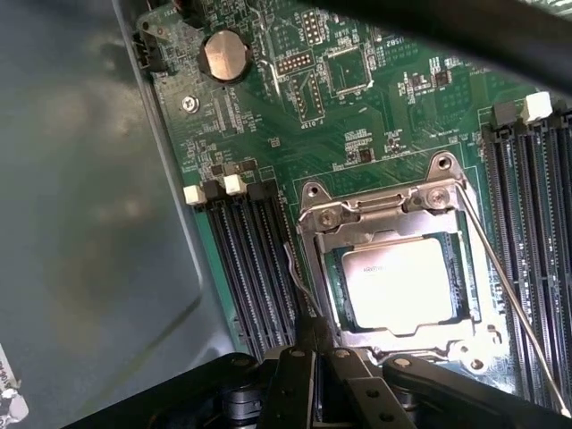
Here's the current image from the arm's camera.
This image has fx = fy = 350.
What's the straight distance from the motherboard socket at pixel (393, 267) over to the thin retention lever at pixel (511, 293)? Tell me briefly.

It comes to 4.4 cm.

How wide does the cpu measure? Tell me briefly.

Around 4.2 cm, I'd say.

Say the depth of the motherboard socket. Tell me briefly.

15.2 cm.

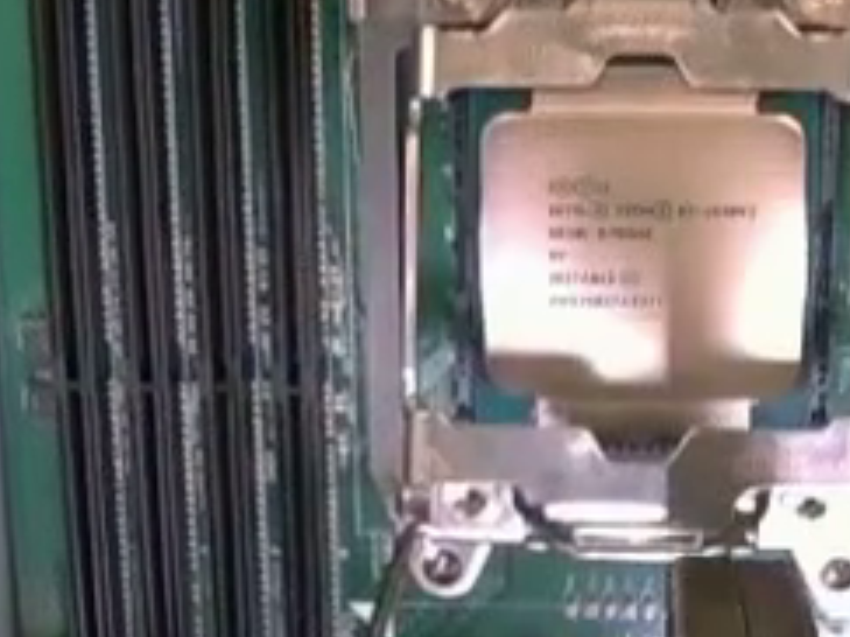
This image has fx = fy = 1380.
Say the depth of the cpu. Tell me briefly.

18.0 cm.

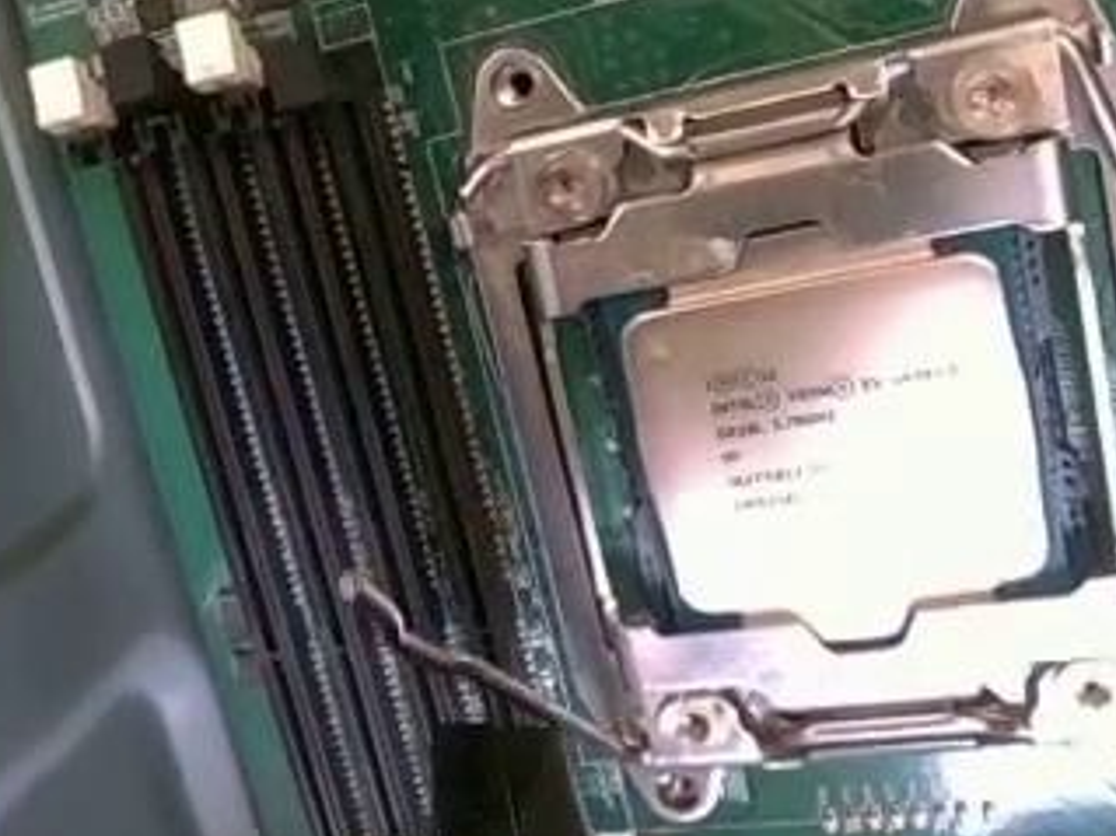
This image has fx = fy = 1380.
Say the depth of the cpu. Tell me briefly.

15.7 cm.

